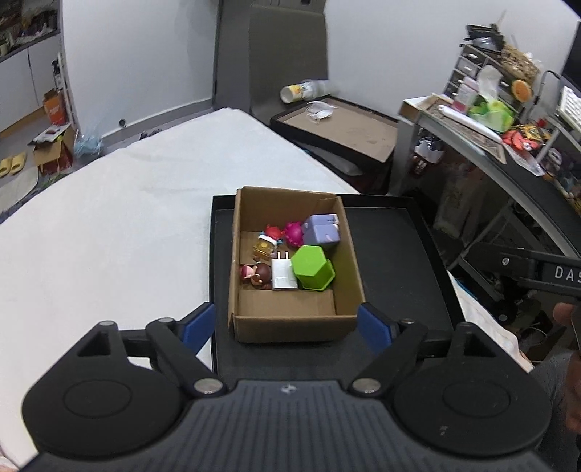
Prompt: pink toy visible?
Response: Yes.

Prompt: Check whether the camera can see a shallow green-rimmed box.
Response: No.

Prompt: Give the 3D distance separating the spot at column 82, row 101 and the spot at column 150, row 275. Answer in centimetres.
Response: About 133.8cm.

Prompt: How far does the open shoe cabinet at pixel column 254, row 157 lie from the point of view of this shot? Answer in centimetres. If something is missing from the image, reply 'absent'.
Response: absent

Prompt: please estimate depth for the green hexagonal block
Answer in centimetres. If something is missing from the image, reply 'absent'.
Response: About 36.4cm.

